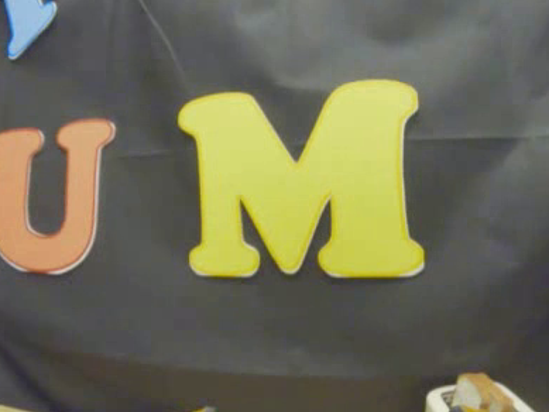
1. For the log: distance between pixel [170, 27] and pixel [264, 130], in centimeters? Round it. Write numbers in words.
twenty-seven centimetres
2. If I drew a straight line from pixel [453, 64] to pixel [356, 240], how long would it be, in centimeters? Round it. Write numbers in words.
thirty-one centimetres
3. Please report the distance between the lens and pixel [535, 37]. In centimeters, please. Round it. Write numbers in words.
fifty-five centimetres
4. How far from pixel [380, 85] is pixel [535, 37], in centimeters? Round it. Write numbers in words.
twenty-five centimetres
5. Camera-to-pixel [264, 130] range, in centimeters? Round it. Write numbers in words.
sixty-five centimetres
